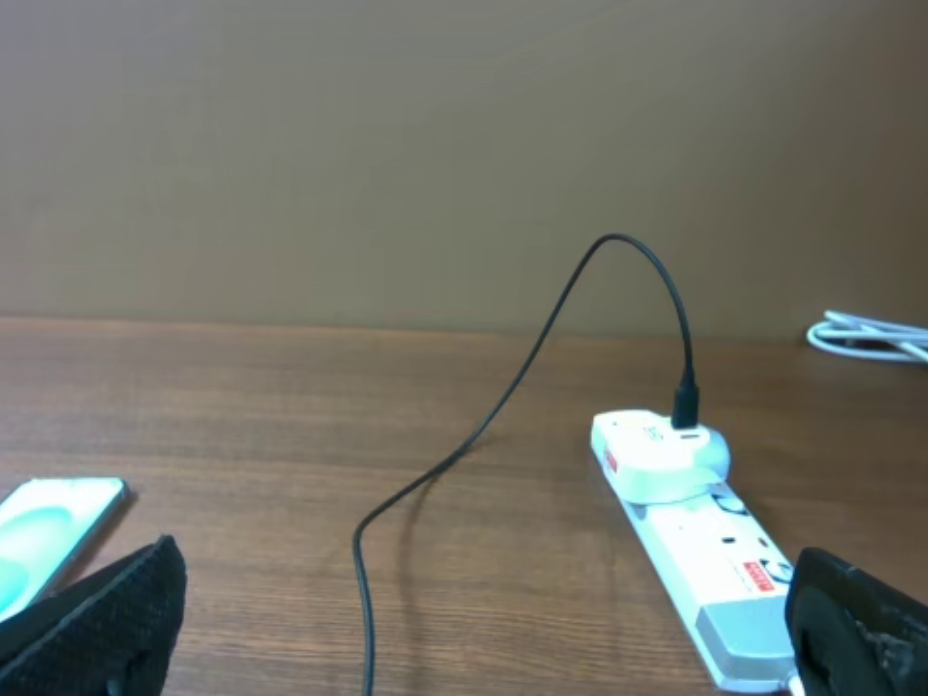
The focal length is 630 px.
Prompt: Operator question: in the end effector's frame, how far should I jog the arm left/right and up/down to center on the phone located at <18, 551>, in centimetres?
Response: 25.8 cm to the left, 17.3 cm down

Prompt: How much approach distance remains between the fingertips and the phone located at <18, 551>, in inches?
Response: 7.4 in

